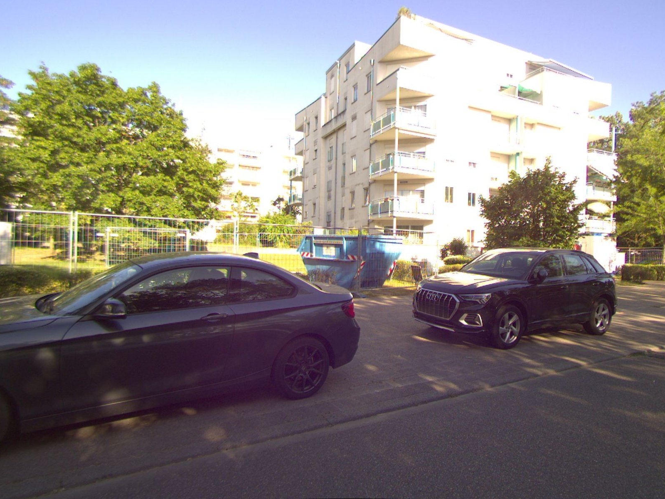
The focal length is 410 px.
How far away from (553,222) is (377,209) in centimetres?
1242

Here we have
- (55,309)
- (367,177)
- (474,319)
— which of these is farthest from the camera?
(367,177)

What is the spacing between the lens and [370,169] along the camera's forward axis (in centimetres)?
2862

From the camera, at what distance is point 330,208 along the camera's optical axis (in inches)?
1482

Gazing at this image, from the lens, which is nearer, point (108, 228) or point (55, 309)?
point (55, 309)

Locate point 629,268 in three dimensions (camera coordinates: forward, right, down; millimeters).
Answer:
(21132, 15935, 1001)

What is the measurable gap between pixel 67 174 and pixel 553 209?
2229cm

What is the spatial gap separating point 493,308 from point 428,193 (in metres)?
22.4

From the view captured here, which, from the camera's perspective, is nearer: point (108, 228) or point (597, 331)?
point (597, 331)

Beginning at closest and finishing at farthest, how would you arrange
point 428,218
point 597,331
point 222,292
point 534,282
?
point 222,292 → point 534,282 → point 597,331 → point 428,218

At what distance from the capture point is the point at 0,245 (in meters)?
18.1

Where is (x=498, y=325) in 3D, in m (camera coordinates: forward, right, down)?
(6.39, 2.65, 1.16)

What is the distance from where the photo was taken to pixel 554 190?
53.3 feet

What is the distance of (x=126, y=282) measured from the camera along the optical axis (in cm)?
361

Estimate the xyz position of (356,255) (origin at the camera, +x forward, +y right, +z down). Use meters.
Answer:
(13.06, 0.80, 0.17)

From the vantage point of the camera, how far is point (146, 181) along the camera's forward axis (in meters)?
22.0

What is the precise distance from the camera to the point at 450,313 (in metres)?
6.45

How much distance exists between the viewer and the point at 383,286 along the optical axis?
45.1ft

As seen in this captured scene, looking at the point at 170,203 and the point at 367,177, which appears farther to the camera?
the point at 367,177

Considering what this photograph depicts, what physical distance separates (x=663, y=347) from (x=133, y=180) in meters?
26.1

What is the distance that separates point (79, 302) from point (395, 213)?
2416cm

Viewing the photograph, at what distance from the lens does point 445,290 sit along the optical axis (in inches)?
261

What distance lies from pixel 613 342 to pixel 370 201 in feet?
73.5
